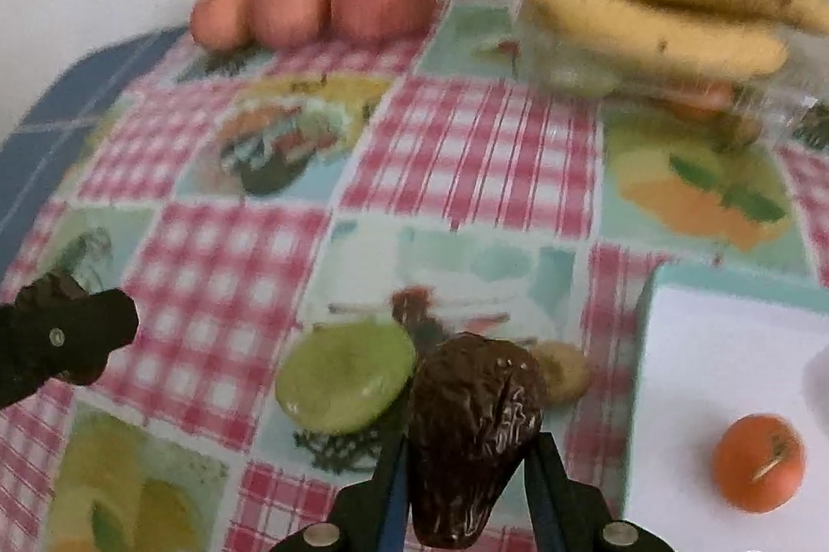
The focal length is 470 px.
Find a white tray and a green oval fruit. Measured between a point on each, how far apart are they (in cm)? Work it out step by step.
White tray: at (731, 372), depth ≈ 17.0 cm
Green oval fruit: at (344, 372), depth ≈ 15.5 cm
Gap across the image ≈ 15.0 cm
Depth gap = 17.0 - 15.5 = 1.5 cm
Distance = √(gap across the image² + depth gap²) = √(15.0² + 1.5²) = 15.1 cm
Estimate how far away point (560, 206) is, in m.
0.212
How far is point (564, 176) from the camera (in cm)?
22.0
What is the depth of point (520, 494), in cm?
16.3
